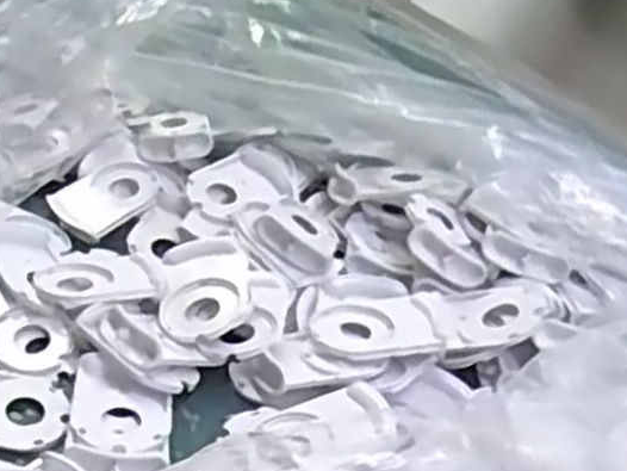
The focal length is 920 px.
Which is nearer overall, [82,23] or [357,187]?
[357,187]

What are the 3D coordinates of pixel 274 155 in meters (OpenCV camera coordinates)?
(-0.033, -0.064, 0.759)

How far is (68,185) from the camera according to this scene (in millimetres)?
703

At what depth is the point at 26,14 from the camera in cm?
75.1

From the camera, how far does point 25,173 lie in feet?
2.366

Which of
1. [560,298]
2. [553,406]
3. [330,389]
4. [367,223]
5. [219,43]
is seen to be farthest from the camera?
[219,43]

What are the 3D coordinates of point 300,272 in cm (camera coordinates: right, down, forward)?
(-0.9, 2.6, 65.4)

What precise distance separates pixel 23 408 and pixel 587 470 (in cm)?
30.9

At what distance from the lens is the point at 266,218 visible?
66.2 cm

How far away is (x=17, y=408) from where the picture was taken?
20.44 inches

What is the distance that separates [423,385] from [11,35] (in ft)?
1.442

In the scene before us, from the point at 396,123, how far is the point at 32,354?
1.055ft

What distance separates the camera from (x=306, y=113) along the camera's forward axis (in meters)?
0.761

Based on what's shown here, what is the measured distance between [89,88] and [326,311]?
0.291 meters

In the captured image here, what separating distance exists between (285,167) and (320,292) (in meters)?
0.159

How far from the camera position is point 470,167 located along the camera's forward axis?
2.249 feet

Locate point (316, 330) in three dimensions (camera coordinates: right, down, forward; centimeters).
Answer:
(0.2, 6.2, 59.6)

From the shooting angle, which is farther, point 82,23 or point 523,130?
point 82,23

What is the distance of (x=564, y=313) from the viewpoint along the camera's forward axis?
63.5 cm

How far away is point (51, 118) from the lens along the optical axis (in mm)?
742

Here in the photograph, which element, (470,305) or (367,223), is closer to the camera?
(470,305)

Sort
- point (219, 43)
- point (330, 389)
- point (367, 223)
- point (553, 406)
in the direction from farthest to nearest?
point (219, 43) > point (367, 223) > point (330, 389) > point (553, 406)

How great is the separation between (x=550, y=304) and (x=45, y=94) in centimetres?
43.8
